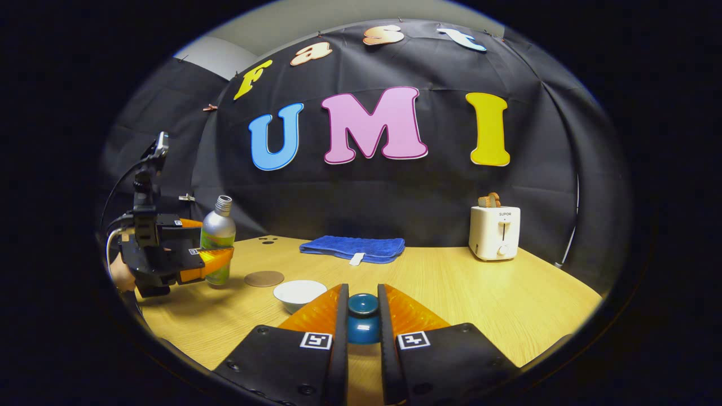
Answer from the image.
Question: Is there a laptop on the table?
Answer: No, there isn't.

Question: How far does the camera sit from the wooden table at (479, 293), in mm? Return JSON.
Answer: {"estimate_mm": 239}

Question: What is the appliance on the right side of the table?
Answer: It's a white toaster.

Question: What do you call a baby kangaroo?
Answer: A joey

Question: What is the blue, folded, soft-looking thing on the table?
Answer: It's a blue towel.

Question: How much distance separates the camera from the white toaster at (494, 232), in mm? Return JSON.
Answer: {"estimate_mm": 354}

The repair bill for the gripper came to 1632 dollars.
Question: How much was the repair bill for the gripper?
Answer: 1632 dollars

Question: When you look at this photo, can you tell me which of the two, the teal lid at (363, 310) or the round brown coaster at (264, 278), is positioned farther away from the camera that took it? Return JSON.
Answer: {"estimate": "round brown coaster"}

